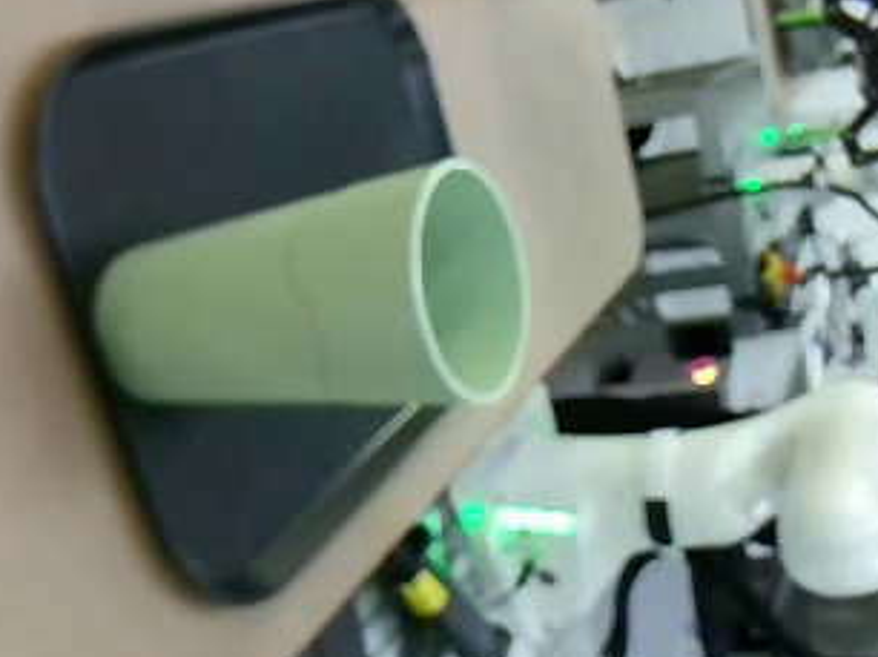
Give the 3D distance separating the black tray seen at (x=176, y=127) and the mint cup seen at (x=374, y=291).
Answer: about 7.2 in
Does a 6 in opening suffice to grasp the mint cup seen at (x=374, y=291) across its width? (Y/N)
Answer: Y
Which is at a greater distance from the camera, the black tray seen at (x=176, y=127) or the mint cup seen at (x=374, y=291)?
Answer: the black tray
